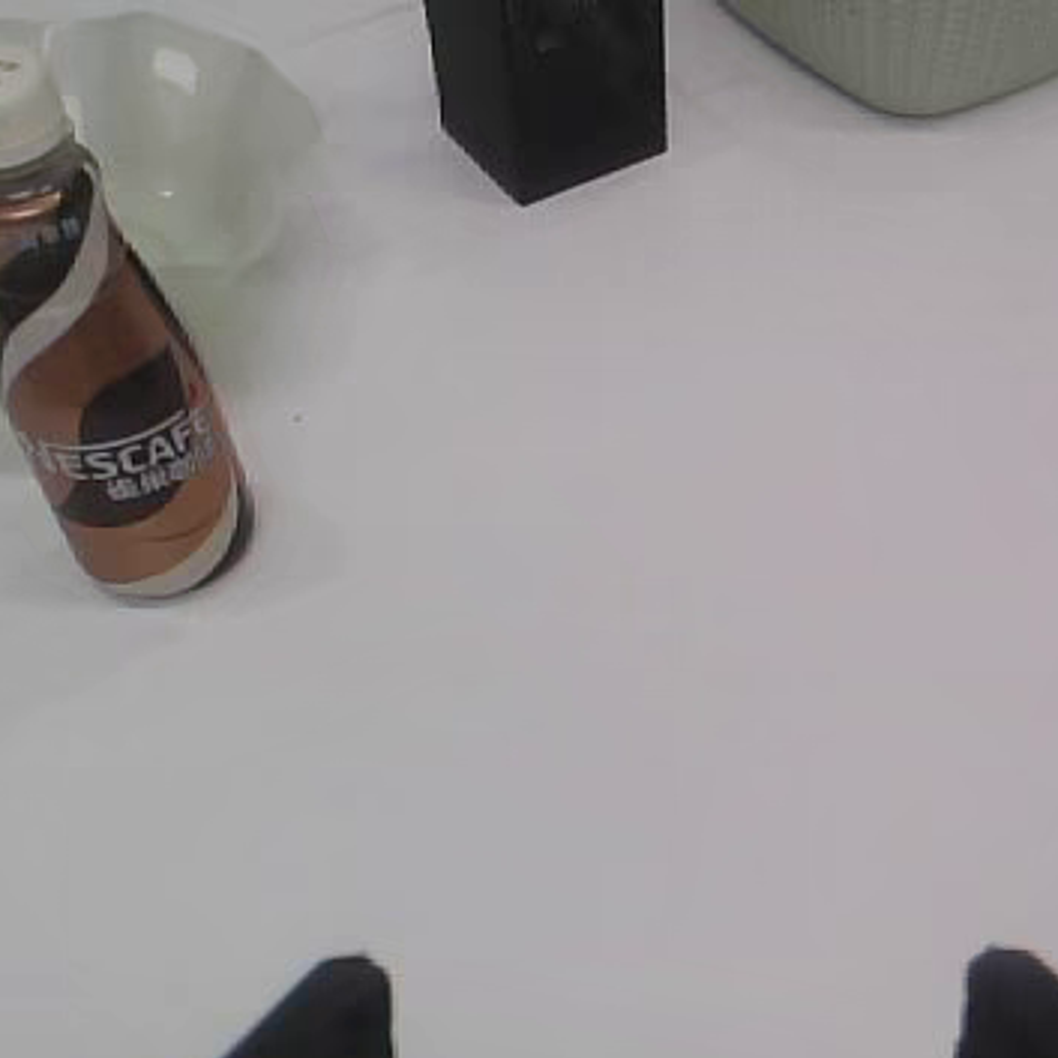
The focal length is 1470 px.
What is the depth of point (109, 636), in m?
0.463
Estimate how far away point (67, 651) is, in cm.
46.0
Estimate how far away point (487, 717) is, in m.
0.439
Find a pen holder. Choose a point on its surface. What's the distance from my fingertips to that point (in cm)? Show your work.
Where the fingertips would meet: at (674, 1057), depth ≈ 12.0 cm
Pen holder: at (546, 82), depth ≈ 57.0 cm
Ahead = object depth - fingertip depth = 57.0 - 12.0 = 45.0 cm
Right of the fingertips ≈ -4.1 cm
Down from the fingertips ≈ -25.8 cm
Total distance = sqrt(ahead^2 + right^2 + down^2) = sqrt(45.0^2 + (-4.1)^2 + (-25.8)^2) = 52.0 cm
